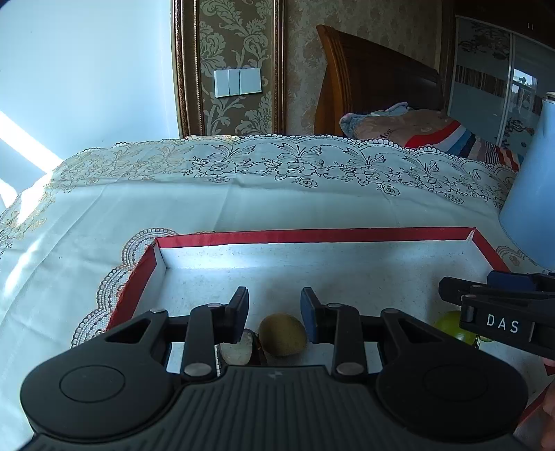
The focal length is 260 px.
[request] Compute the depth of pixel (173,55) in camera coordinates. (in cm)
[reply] about 55.3 cm
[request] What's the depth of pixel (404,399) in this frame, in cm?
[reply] about 4.5 cm
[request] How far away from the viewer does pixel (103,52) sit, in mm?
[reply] about 466 mm
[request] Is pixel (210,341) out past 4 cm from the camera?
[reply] yes
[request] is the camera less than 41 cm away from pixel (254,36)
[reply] no
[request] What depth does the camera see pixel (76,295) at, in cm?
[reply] about 18.4 cm
